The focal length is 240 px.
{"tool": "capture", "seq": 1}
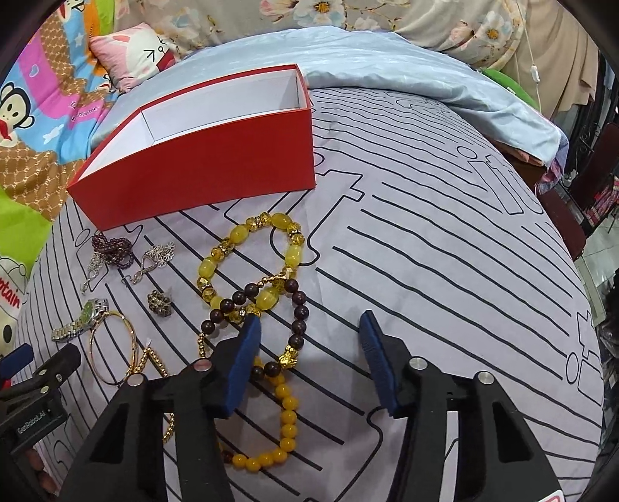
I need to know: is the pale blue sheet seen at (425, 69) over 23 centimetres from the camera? yes
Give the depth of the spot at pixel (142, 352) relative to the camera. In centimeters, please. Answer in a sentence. The depth at the spot at pixel (142, 352) is 11.9 centimetres.
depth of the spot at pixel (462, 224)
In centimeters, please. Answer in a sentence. The estimated depth of the spot at pixel (462, 224) from the camera is 15.4 centimetres.
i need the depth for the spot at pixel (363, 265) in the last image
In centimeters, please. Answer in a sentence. The photo places the spot at pixel (363, 265) in the last image at a depth of 14.3 centimetres.
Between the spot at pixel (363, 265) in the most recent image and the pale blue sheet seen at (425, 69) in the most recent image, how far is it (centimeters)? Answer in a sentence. The real-world distance between the pale blue sheet seen at (425, 69) in the most recent image and the spot at pixel (363, 265) in the most recent image is approximately 52.7 centimetres.
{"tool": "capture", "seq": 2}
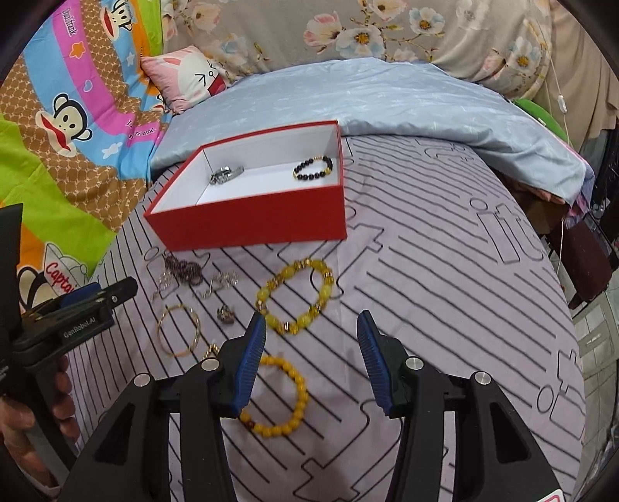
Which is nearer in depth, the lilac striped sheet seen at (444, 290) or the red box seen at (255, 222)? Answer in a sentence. From the camera's viewpoint, the closer of the lilac striped sheet seen at (444, 290) and the red box seen at (255, 222) is the lilac striped sheet.
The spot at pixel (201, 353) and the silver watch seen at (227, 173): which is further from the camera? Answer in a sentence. Depth comparison of the spot at pixel (201, 353) and the silver watch seen at (227, 173): the farther is the silver watch seen at (227, 173).
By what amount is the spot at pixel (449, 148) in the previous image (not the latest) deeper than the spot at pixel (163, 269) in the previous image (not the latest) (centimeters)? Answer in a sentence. The spot at pixel (449, 148) in the previous image (not the latest) sits deeper in the scene than the spot at pixel (163, 269) in the previous image (not the latest), by 5.9 centimetres.
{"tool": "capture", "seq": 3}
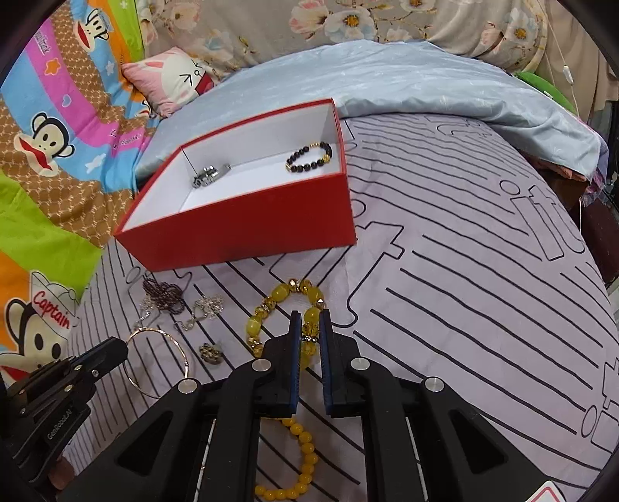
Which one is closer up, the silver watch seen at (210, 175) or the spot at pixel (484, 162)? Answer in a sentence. The silver watch seen at (210, 175) and the spot at pixel (484, 162) differ in depth, and the closer of them is the spot at pixel (484, 162).
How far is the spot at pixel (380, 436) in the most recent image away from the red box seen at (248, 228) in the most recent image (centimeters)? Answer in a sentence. The estimated distance from the red box seen at (248, 228) in the most recent image to the spot at pixel (380, 436) in the most recent image is 15.7 centimetres.
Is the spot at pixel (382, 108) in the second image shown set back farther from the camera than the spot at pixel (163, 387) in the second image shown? yes
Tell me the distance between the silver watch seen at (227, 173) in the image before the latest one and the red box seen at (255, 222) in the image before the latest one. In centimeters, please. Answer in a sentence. The distance of the silver watch seen at (227, 173) in the image before the latest one from the red box seen at (255, 222) in the image before the latest one is about 18.9 centimetres.
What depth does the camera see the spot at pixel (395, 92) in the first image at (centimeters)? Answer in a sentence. The z-distance from the camera to the spot at pixel (395, 92) in the first image is 31.9 centimetres.
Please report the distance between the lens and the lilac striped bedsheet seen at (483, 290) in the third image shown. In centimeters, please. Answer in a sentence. The lilac striped bedsheet seen at (483, 290) in the third image shown has a depth from the camera of 13.6 centimetres.
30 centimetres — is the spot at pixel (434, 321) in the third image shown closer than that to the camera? yes
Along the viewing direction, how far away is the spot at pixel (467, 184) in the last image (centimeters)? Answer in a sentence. The spot at pixel (467, 184) in the last image has a depth from the camera of 19.4 centimetres.
